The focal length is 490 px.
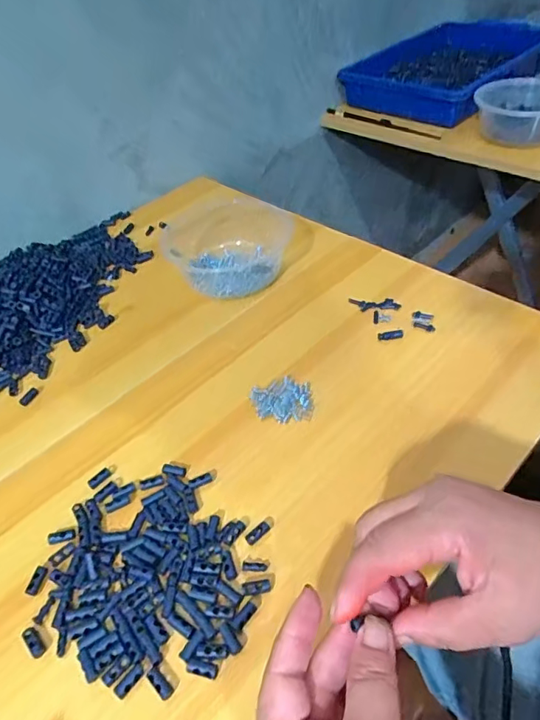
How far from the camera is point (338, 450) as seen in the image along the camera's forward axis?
39.3 cm

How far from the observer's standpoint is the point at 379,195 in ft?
3.604

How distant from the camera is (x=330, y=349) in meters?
0.467

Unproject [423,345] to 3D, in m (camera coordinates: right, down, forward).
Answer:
(0.143, -0.013, 0.460)

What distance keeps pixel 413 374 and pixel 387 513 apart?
0.209 m

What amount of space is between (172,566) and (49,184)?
492mm

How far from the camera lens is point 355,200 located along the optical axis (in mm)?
1107

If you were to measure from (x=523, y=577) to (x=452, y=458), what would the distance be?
0.177 meters

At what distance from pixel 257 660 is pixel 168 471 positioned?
0.488 ft

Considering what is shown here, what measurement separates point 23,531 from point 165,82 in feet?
1.840

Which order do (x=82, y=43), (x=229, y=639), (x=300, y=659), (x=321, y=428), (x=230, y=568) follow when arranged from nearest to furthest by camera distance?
(x=300, y=659), (x=229, y=639), (x=230, y=568), (x=321, y=428), (x=82, y=43)

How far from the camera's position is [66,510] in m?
0.370

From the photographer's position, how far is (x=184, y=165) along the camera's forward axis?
0.713 meters

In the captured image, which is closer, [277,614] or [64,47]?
[277,614]

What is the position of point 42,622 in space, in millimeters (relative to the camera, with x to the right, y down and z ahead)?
(-146, 168, 316)

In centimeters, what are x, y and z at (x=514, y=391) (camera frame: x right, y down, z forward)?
(20.8, 2.7, 42.1)

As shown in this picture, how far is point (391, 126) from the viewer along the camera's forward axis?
77.2cm

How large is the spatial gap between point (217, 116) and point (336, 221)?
1.695 feet

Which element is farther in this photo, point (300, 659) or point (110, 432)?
point (110, 432)

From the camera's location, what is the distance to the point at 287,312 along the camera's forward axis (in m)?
0.509

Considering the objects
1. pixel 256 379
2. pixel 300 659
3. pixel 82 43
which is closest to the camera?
pixel 300 659

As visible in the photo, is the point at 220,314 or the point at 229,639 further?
the point at 220,314

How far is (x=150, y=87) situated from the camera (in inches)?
24.86
